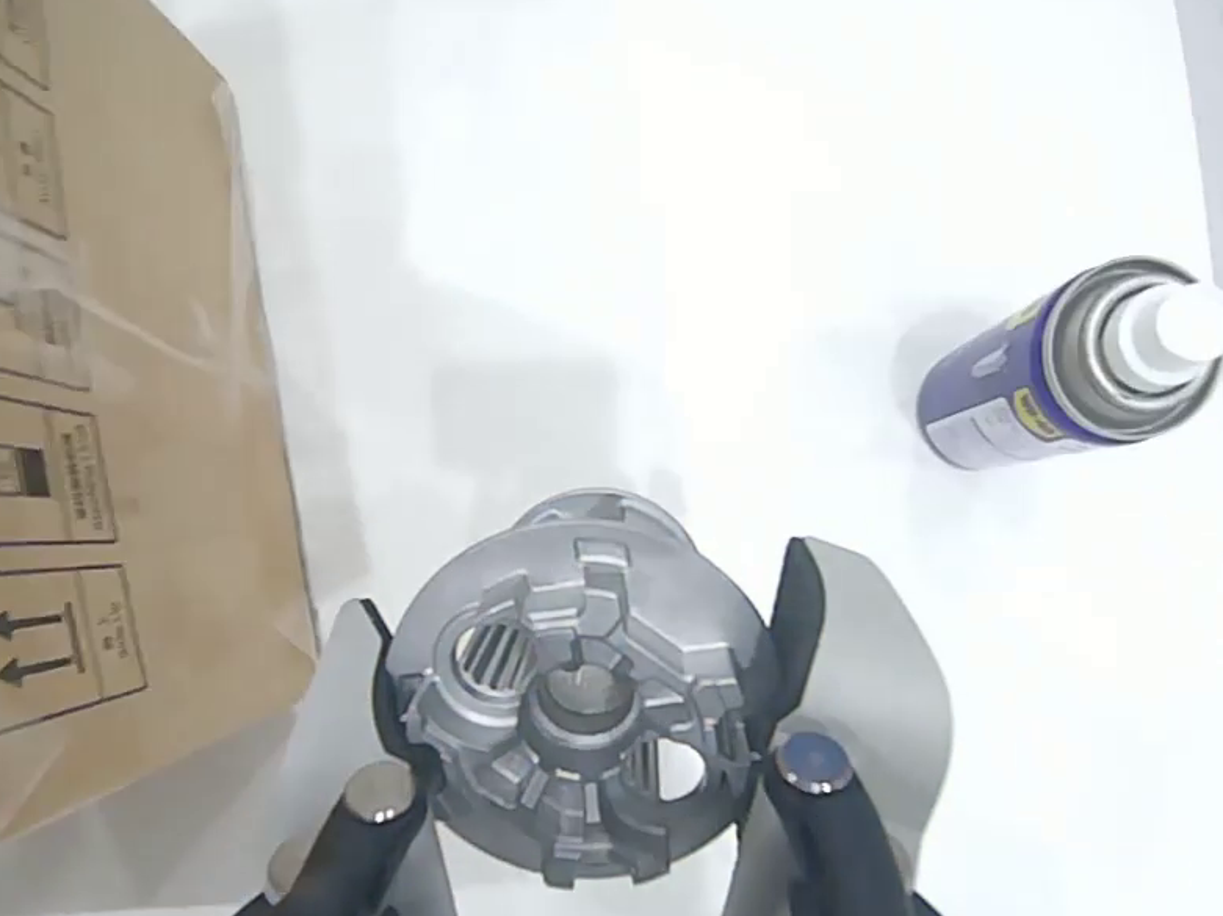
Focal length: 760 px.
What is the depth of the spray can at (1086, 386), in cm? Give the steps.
Physical span ≈ 4.3 cm
Endpoints: (1042, 298), (1116, 445)
Span in pixels = √((1116 − 1042)² + (445 − 298)²) = 165 px
Depth = focal length × physical span ÷ span in pixels = 760 × 4.3 ÷ 165 = 19.8 cm
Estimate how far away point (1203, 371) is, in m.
0.176
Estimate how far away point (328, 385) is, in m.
0.290
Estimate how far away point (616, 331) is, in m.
0.281
